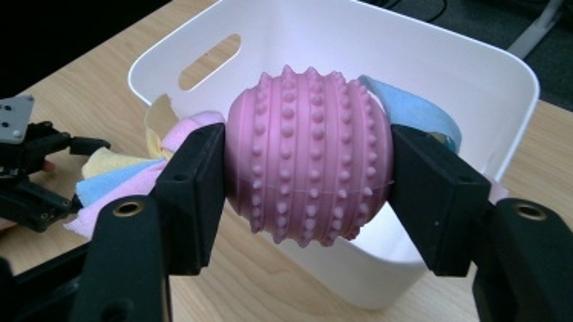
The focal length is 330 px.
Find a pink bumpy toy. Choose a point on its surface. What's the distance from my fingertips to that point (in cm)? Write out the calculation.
Where the fingertips would meet: pixel (306, 157), depth ≈ 11.2 cm
Pink bumpy toy: pixel (310, 143), depth ≈ 8.9 cm
Forward = object depth − fingertip depth = 8.9 − 11.2 = -2.3 cm
Right of the fingertips ≈ -0.1 cm
Down from the fingertips ≈ -0.5 cm
Total distance = √(forward² + right² + down²) = √((-2.3)² + (-0.1)² + (-0.5)²) = 2.4 cm
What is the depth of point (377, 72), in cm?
31.5
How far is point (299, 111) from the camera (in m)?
0.092
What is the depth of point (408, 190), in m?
0.088
